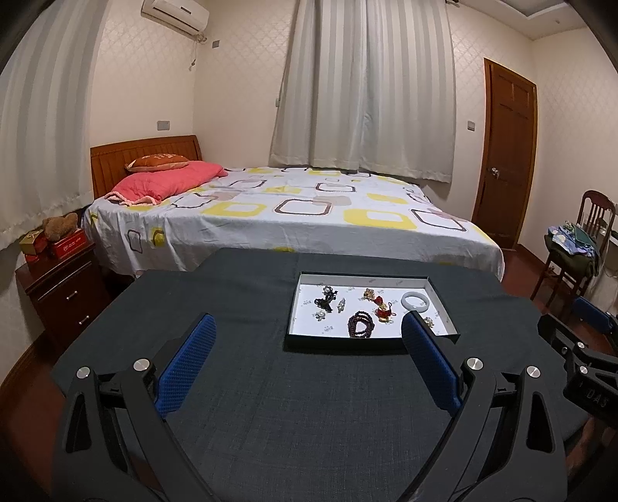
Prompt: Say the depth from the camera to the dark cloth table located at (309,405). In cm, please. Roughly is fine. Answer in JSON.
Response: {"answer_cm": 29}

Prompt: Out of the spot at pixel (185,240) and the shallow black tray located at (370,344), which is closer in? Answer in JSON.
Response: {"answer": "shallow black tray located at (370,344)"}

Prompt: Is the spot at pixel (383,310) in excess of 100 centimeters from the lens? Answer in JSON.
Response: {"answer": false}

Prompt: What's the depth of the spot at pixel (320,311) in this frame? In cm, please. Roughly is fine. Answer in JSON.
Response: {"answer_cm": 48}

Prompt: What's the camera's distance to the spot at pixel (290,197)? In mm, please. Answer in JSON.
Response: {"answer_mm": 1097}

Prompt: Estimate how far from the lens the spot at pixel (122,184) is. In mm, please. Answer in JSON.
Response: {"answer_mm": 1062}

